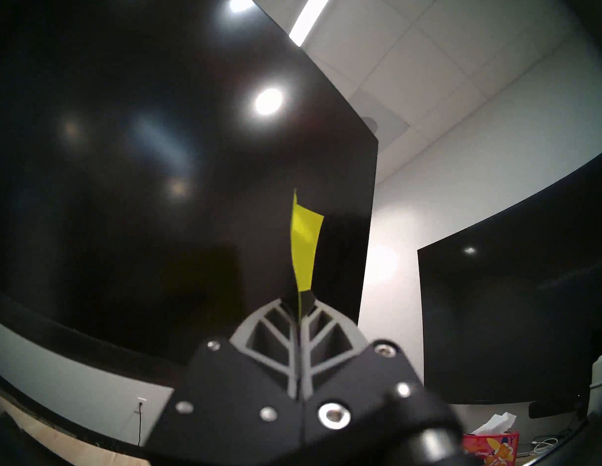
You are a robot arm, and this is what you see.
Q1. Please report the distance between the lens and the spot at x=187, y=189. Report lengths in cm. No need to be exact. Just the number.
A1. 14

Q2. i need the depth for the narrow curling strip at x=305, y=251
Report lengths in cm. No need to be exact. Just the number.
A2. 13

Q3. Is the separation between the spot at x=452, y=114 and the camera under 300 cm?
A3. Yes

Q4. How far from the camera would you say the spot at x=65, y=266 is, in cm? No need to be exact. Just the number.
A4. 9

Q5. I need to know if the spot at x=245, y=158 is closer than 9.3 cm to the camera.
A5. No

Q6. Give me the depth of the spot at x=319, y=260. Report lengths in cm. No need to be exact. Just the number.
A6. 22

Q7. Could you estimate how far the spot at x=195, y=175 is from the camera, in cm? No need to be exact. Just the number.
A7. 15

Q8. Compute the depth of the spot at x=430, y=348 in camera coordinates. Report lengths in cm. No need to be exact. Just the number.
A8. 127

